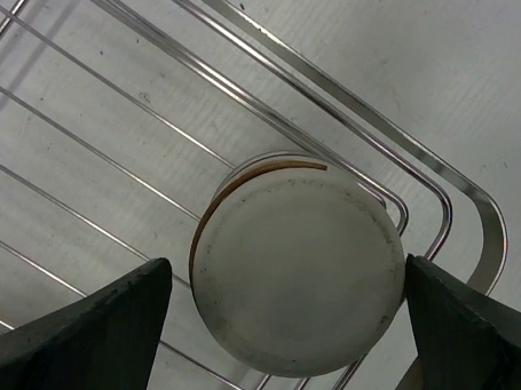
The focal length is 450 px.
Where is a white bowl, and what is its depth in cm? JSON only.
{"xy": [297, 262], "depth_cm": 13.1}
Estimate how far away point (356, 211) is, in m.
0.133
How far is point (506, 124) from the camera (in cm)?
25.6
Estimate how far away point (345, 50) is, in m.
0.243
